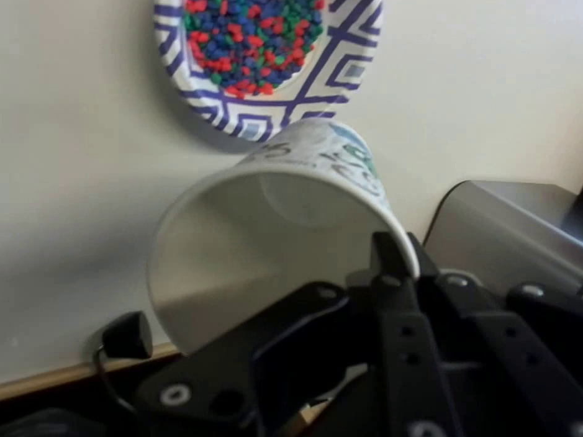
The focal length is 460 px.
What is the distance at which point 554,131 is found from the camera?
1.769 ft

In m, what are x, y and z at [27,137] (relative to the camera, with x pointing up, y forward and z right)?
(0.048, 0.275, -0.155)

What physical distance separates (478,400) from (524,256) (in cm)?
37.9

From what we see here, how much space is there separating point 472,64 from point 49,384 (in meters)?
0.450

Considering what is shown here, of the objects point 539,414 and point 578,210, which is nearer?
point 539,414

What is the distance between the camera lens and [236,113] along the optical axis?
29.9 centimetres

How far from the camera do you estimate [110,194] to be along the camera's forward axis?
0.316 m

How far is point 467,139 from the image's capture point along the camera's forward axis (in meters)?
0.468

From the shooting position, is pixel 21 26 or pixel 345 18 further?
pixel 345 18

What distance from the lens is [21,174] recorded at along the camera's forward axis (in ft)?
0.930

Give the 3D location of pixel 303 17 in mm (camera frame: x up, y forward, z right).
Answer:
(139, 315, 9)

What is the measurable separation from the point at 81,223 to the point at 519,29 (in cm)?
42.0

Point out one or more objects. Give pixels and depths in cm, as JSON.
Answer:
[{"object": "bowl", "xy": [345, 72], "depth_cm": 32.4}]

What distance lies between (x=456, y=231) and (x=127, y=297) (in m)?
0.330

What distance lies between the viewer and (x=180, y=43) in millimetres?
256

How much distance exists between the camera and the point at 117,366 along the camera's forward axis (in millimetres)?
376

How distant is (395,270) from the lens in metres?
0.138

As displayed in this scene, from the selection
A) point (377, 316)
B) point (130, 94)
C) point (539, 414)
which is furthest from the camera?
point (130, 94)
